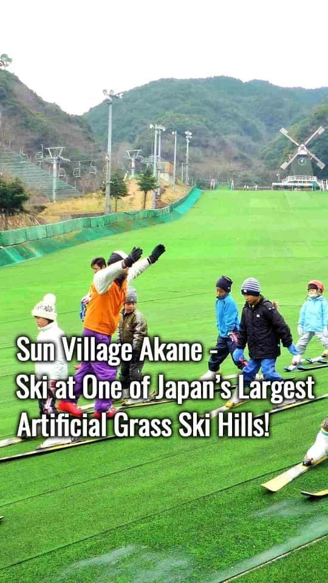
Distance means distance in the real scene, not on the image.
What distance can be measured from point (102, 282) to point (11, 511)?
270 centimetres

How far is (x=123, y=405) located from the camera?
9.44 m

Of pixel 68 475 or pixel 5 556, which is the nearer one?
pixel 5 556

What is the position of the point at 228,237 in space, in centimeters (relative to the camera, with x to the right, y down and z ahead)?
(392, -326, 4403)

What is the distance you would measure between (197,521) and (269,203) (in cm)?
6920

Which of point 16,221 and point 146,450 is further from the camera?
point 16,221

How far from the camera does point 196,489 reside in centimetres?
649

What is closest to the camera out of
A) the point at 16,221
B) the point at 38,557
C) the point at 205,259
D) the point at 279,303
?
the point at 38,557

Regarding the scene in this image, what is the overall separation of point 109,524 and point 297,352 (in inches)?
164

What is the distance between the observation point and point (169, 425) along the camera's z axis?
8.37 m

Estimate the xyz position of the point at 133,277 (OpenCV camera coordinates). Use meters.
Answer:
(-0.36, -0.16, 8.49)

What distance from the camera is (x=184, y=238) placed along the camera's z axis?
4359cm

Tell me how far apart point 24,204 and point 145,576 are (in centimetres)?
5527

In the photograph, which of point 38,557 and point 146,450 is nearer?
point 38,557

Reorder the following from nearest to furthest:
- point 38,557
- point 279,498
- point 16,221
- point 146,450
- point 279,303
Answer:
point 38,557
point 279,498
point 146,450
point 279,303
point 16,221

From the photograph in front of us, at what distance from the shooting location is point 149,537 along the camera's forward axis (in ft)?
18.3

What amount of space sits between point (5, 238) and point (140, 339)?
22.8 m

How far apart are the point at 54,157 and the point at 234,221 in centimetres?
1697

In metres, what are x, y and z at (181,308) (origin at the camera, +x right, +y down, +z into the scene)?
(0.44, 0.44, 18.64)

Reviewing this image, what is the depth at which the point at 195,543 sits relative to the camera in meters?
5.44

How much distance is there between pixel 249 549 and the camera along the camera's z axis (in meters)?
5.35

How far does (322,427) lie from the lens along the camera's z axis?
6855 millimetres

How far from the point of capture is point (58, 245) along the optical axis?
36.1m
